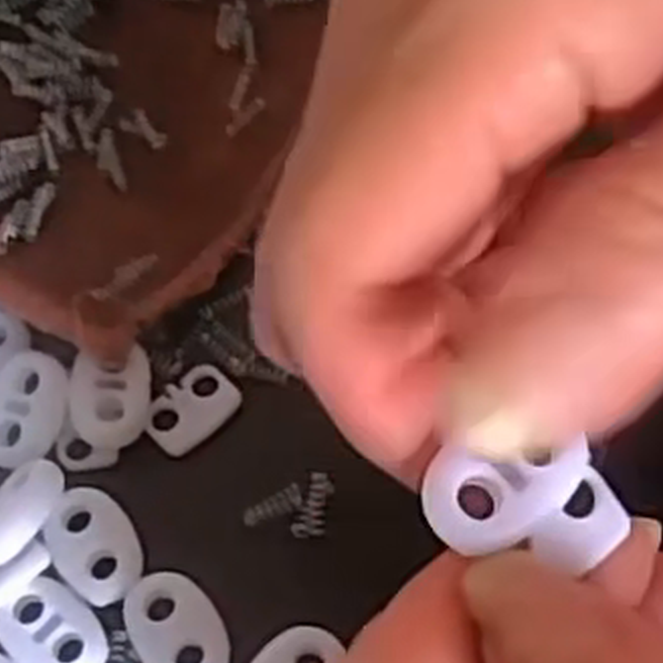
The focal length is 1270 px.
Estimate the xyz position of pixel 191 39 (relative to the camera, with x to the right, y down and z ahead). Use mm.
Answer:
(-31, -65, 282)

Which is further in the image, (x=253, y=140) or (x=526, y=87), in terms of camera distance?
(x=253, y=140)

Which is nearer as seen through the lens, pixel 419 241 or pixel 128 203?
pixel 419 241

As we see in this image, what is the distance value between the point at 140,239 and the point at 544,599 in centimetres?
13.4

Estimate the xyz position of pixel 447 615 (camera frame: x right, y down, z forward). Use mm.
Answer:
(14, 34, 152)

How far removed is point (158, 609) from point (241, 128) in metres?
0.10

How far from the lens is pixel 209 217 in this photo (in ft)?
0.85

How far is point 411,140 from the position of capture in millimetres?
146

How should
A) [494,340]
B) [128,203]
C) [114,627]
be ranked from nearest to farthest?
[494,340] < [114,627] < [128,203]

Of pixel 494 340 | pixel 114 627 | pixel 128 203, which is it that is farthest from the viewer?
pixel 128 203

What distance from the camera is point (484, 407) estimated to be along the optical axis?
139mm

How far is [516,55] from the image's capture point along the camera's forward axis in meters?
0.14

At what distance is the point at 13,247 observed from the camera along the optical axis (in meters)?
0.25

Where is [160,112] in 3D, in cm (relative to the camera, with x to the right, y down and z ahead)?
(-3.7, -4.7, 27.2)

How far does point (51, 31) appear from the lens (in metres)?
0.28

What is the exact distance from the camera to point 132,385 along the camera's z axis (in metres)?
0.24

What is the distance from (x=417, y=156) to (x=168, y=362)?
11.3 cm

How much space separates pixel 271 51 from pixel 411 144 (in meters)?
0.14

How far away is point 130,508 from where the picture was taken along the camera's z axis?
233 mm

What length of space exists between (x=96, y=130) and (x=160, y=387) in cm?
6.2

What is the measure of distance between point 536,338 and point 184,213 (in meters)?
0.13

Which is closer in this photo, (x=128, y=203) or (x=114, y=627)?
(x=114, y=627)

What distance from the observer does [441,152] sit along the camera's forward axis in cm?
14.5
